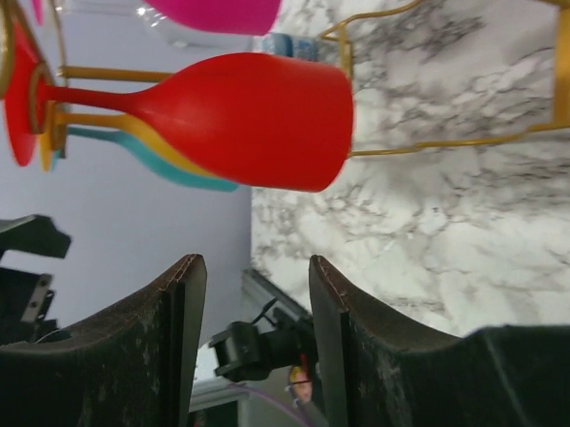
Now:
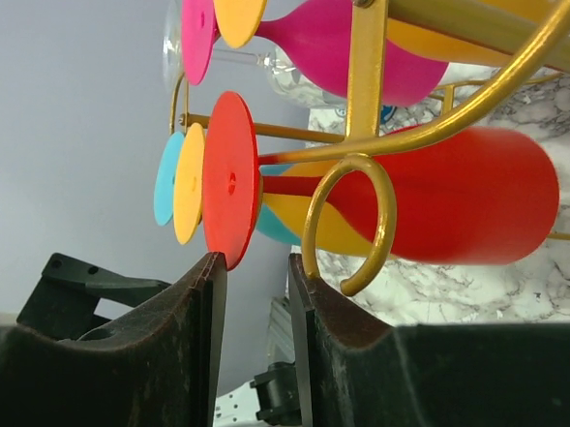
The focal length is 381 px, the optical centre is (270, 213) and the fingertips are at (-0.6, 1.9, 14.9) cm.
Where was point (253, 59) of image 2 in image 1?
[128, 10]
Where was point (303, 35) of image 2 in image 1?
out of view
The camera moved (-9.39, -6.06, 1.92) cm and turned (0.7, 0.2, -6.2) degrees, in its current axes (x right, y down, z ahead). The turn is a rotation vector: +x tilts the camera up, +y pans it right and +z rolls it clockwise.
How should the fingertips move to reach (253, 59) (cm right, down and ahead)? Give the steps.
In image 1: (128, 10)
Lens distortion: small
With the camera's turn undone = (128, 10) rotated by (-0.7, -0.2, 6.2) degrees = (150, 2)
Parallax in x = 150 - 253 = -103 px
Pixels from centre = 150 - 270 = -120 px
Depth = (focal length · move right - pixels from centre · move ahead) / parallax = (381 · (-9.39) - (-120) · 1.92) / (-103) = (-3577.59 - (-230.4)) / (-103) = -3347.19 / (-103) = 32.5 cm
Right of the camera ≈ -1.5 cm
Down from the camera ≈ -13.3 cm
Offset = (right, down, depth) - fingertips = (-1.5, -13.3, 32.5) - (-0.6, 1.9, 14.9) = (-0.9, -15.2, 17.6) cm
Is that point where the fingertips would close? no
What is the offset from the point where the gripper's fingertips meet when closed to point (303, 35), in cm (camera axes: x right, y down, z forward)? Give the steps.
In image 1: out of view, so can't triangulate
Estimated depth ≈ 24.5 cm
Right of the camera ≈ 2.2 cm
Down from the camera ≈ -11.6 cm
Offset = (right, down, depth) - fingertips = (2.2, -11.6, 24.5) - (-0.6, 1.9, 14.9) = (2.8, -13.5, 9.6) cm
Is that point where the fingertips would close? no
